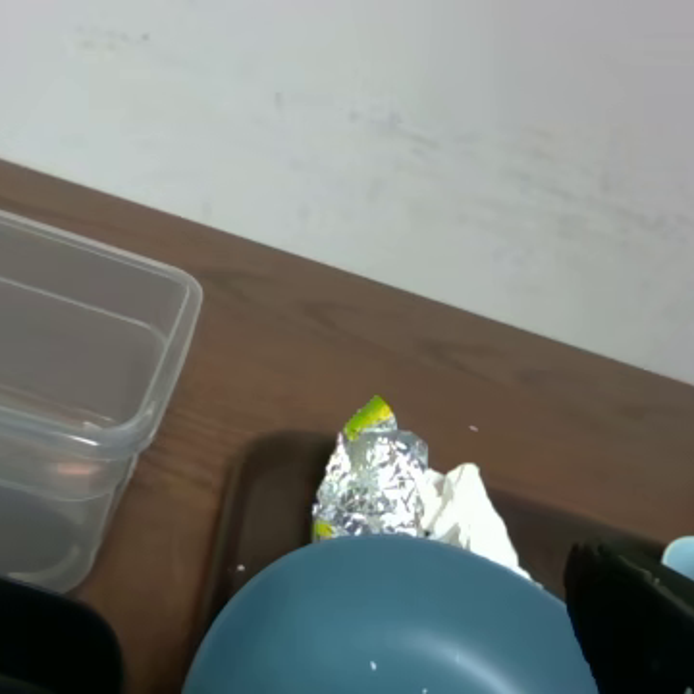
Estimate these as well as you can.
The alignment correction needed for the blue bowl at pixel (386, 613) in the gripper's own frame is 4.8 centimetres to the right and 15.4 centimetres down.
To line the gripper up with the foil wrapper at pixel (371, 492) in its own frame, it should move 4.7 centimetres to the right and 13.4 centimetres down.
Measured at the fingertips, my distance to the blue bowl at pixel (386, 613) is 20.4 centimetres.
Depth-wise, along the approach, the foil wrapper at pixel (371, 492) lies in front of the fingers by 18.4 centimetres.
